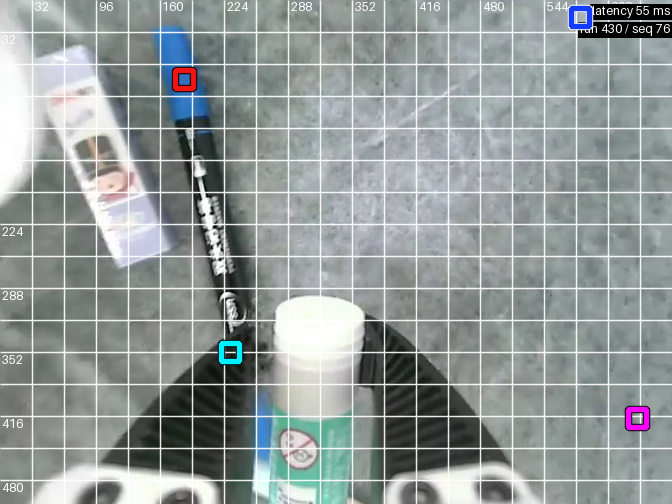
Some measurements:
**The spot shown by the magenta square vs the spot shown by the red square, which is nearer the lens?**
spot shown by the red square

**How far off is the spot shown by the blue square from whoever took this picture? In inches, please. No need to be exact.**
6

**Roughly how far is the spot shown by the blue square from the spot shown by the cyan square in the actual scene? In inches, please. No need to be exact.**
6

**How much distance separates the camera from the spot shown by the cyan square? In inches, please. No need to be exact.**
4

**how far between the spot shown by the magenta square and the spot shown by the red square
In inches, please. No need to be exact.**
8

